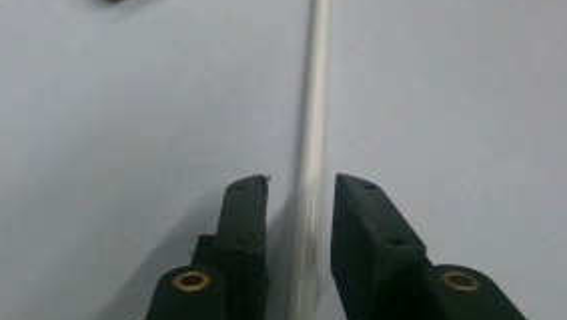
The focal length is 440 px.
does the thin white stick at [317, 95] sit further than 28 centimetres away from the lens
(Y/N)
N.
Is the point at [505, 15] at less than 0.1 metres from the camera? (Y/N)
N.
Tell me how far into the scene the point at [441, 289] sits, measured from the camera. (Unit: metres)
About 0.067 metres.
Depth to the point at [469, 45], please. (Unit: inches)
About 6.4 inches.
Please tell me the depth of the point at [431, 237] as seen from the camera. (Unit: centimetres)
About 12.5 centimetres.
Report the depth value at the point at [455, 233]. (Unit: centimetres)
About 12.8 centimetres.
